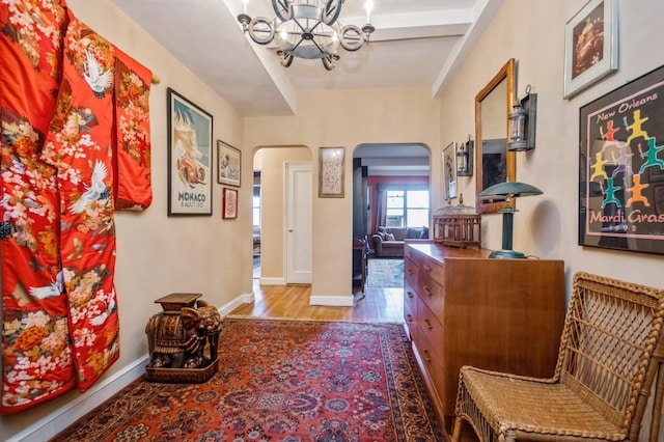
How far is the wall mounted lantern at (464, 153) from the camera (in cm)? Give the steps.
Endpoints: (470, 135), (469, 177)
True span ~ 37.4 cm
Span in pixels = sqrt((470 - 469)**2 + (177 - 135)**2) = 42 px
Focal length ~ 300 px
Depth = focal length * true span / span in pixels = 300 * 37.4 / 42 = 267.1 cm
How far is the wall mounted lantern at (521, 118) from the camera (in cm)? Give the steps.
Endpoints: (527, 84), (525, 151)
True span ~ 38.0 cm
Span in pixels = sqrt((527 - 525)**2 + (151 - 84)**2) = 67 px
Depth = focal length * true span / span in pixels = 300 * 38.0 / 67 = 170.1 cm
